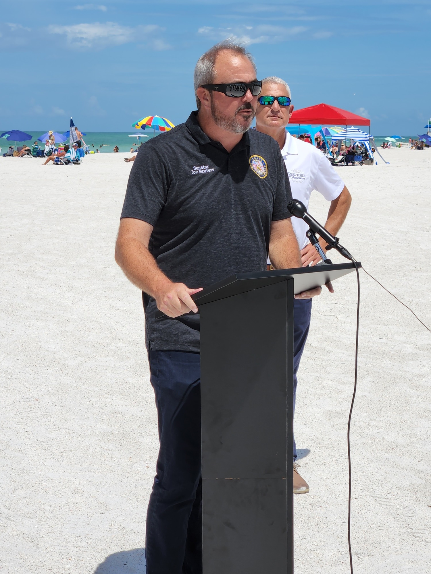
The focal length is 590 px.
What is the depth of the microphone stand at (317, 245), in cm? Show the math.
Edges: (308, 230), (327, 264)
Actual span across the line of sight ≈ 15.9 cm
Span in pixels = √((327 − 308)² + (264 − 230)²) = 39 px
Depth = focal length × actual span ÷ span in pixels = 590 × 15.9 ÷ 39 = 240.5 cm
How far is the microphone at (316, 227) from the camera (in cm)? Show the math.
Edges: (288, 203), (354, 261)
Actual span across the line of sight ≈ 33.7 cm
Span in pixels = √((354 − 288)² + (261 − 203)²) = 88 px
Depth = focal length × actual span ÷ span in pixels = 590 × 33.7 ÷ 88 = 225.9 cm
